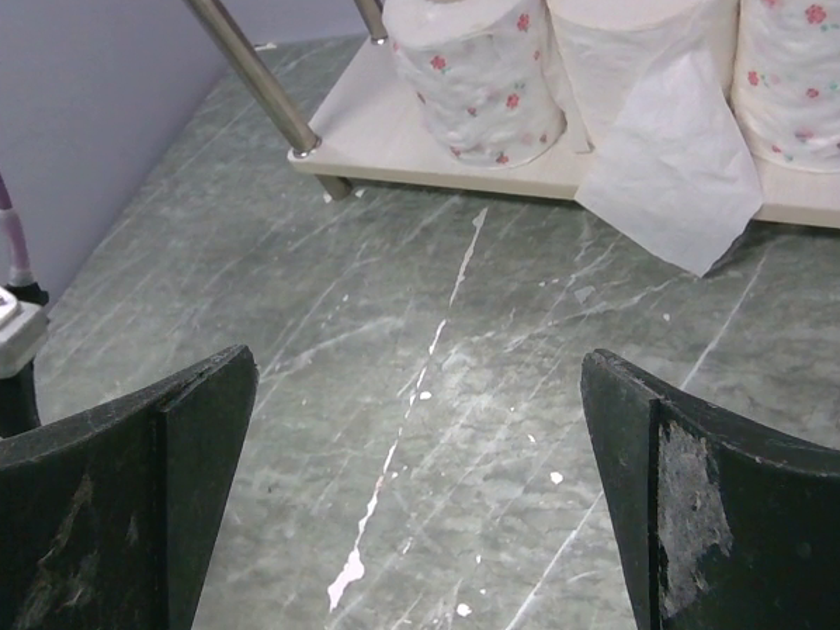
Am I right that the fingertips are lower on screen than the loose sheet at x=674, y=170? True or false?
True.
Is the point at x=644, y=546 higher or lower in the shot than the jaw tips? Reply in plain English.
In the shot, the point at x=644, y=546 appears lower than the jaw tips.
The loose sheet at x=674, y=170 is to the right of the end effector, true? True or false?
True
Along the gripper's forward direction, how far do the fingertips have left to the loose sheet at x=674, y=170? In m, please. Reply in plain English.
The approach-axis offset between the TCP and the loose sheet at x=674, y=170 is 0.178 m.
